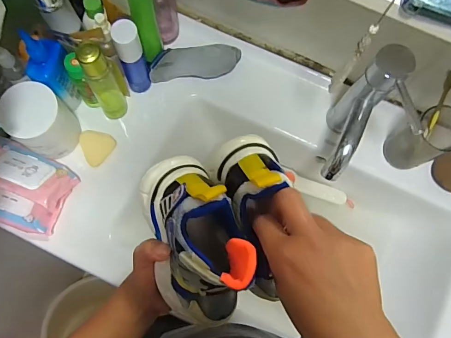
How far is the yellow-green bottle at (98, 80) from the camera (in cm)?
54.9
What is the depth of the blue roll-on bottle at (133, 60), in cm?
56.9
